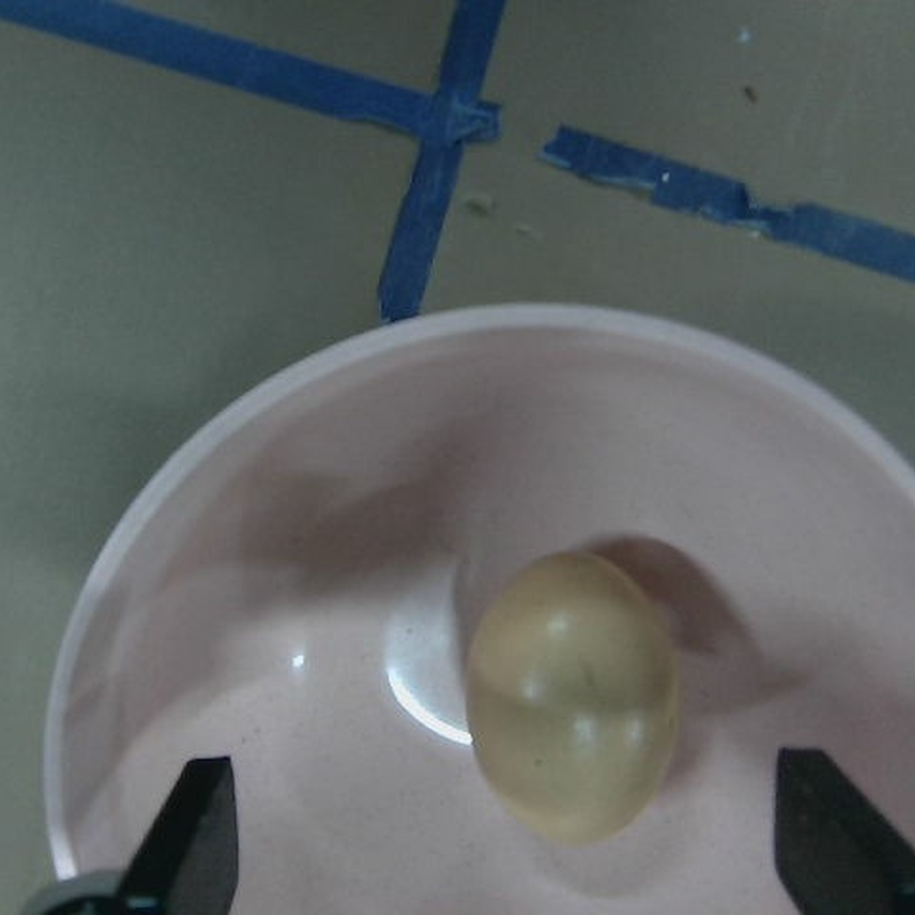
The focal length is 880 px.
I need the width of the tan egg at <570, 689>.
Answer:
My estimate is 4.1 cm.
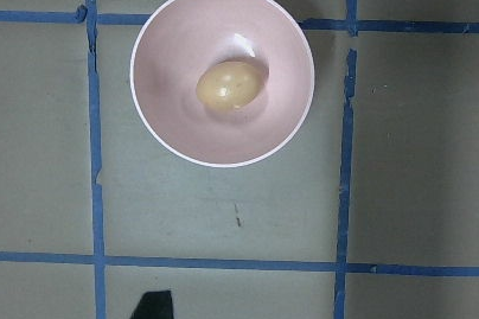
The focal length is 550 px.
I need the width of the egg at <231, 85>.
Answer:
My estimate is 5.6 cm.
